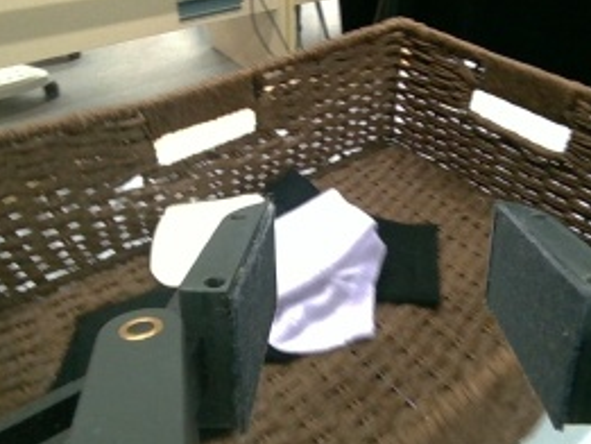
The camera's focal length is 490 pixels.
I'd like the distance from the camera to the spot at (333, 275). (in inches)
11.6
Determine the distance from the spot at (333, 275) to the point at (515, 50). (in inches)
50.6
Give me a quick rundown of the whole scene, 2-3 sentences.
A dark gripper is open over a brown woven basket holding some black and whitish fabric items. The pale pieces lie on and beside the black ones near the middle. Behind the basket there's a grey floor and some light-coloured furniture.
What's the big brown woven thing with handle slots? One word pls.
Basket
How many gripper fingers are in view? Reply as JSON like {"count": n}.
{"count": 2}
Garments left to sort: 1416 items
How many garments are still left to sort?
1416 items
